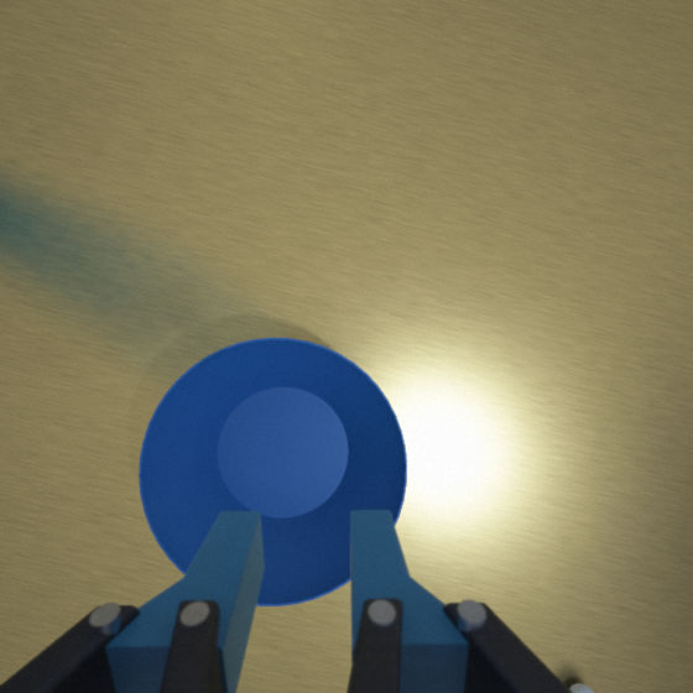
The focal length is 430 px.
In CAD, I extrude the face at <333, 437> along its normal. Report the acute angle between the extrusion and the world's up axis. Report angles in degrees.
About 0°.

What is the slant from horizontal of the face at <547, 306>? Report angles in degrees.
About 0°.

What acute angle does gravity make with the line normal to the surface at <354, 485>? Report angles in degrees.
About 55°.

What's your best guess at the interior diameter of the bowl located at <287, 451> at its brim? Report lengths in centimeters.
About 17 cm.

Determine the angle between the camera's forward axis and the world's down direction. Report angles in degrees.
About 4°.

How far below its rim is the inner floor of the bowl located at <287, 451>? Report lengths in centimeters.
About 5 cm.

